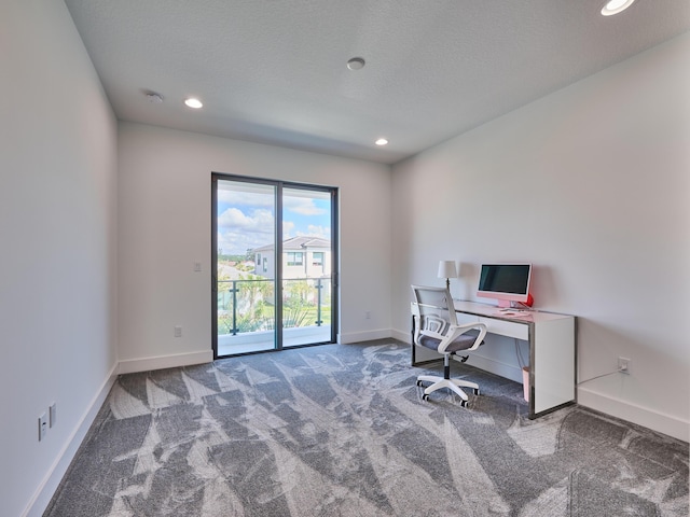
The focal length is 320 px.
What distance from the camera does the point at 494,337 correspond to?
11.2ft

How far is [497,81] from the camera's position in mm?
2666

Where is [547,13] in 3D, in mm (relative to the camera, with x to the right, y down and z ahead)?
(1225, -1486, 1952)

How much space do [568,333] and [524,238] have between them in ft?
3.11

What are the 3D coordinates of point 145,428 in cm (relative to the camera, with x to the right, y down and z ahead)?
(-144, 122, 231)

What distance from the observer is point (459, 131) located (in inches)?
148

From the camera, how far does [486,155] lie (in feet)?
11.5

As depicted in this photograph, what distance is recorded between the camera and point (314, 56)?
2.35 m

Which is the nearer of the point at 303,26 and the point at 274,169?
the point at 303,26

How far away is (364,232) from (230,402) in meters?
2.92

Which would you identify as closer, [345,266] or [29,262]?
[29,262]

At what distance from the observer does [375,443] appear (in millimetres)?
2117

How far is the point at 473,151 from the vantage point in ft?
12.0

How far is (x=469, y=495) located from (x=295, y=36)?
9.53 ft

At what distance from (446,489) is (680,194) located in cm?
242

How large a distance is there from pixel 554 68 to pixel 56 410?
4024 mm

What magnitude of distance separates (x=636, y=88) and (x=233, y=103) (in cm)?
329

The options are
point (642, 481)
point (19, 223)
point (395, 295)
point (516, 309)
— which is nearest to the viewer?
point (19, 223)

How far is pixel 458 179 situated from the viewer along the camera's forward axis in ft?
12.7

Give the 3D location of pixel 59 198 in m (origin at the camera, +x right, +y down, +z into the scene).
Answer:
(-1.63, -0.34, 1.84)

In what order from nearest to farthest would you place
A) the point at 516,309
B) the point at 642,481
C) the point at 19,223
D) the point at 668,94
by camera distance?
the point at 19,223, the point at 642,481, the point at 668,94, the point at 516,309

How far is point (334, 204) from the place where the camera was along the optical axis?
469cm

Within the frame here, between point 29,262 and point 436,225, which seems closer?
point 29,262
